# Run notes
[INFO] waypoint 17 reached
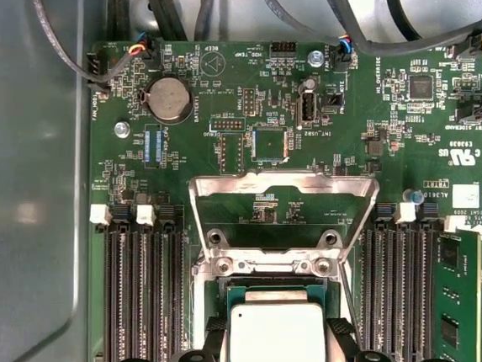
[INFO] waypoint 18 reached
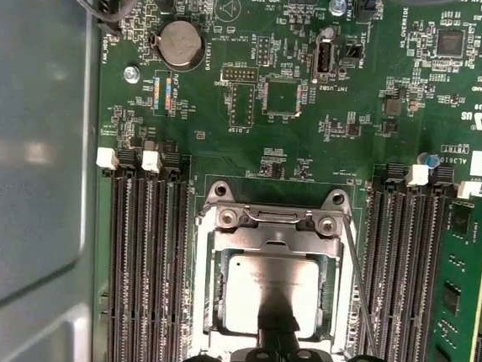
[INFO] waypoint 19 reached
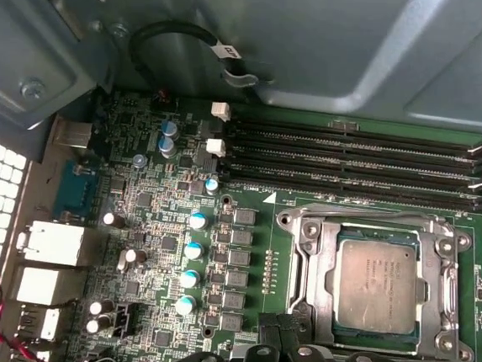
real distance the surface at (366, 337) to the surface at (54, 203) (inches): 7
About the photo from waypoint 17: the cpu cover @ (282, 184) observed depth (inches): 6
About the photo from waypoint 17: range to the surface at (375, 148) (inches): 6
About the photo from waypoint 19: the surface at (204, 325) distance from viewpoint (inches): 6
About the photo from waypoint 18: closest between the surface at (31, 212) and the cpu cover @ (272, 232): surface at (31, 212)
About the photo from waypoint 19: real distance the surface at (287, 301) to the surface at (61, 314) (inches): 4
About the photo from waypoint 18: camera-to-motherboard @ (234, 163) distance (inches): 6
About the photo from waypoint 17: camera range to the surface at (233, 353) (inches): 5
